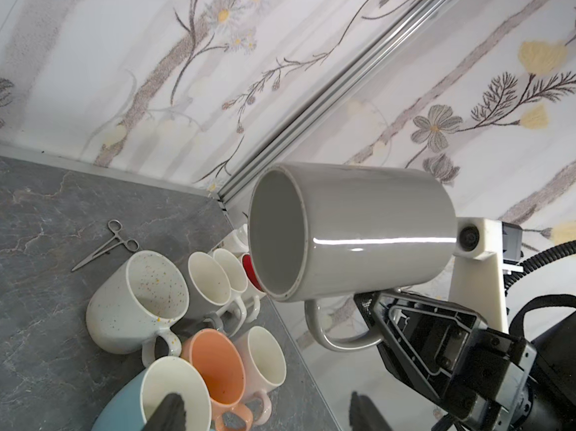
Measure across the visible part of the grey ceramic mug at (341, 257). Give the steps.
Physical span ≈ 12.4 cm
Edges: (251, 252), (446, 264)
Span in the image = √((446 − 251)² + (264 − 252)²) = 195 px
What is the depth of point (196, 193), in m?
0.835
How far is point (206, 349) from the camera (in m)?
0.418
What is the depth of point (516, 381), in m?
0.217
